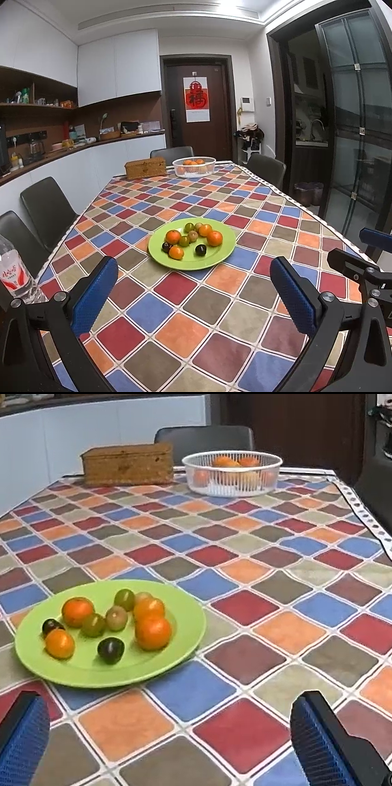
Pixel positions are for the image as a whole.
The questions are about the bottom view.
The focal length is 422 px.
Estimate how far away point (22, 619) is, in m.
0.533
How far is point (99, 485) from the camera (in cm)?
116.8
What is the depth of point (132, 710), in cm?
37.8
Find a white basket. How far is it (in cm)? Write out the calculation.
Position in the image: (232, 473)
Endpoints: (185, 479), (281, 465)
Size in pixels = √((281 − 185)² + (479 − 465)²) = 97 px
Physical size ≈ 23.9 cm
Depth = focal length × physical size / size in pixels = 422 × 23.9 / 97 = 104.0 cm
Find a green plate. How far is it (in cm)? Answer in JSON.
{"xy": [184, 651], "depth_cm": 42.3}
